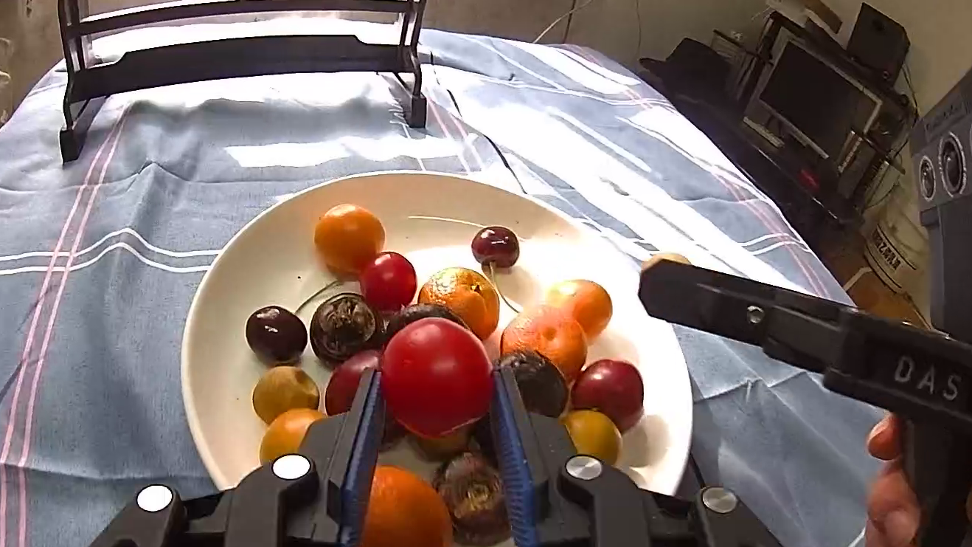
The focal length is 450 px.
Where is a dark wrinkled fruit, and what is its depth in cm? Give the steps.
Location: (344, 327)
Endpoints: (310, 341), (377, 313)
Size in the image = sqrt((377 - 310)**2 + (341 - 313)**2) = 73 px
Real size ~ 3.5 cm
Distance from the camera = focal length * real size / size in the image = 450 * 3.5 / 73 = 21.6 cm
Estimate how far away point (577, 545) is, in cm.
6.5
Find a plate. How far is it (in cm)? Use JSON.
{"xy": [430, 214], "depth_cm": 29.6}
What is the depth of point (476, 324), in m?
0.223
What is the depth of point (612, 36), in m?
1.172
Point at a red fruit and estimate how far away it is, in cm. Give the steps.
Location: (438, 387)
Endpoints: (411, 324), (457, 428)
Size in the image = sqrt((457 - 411)**2 + (428 - 324)**2) = 114 px
Real size ~ 2.9 cm
Distance from the camera = focal length * real size / size in the image = 450 * 2.9 / 114 = 11.4 cm
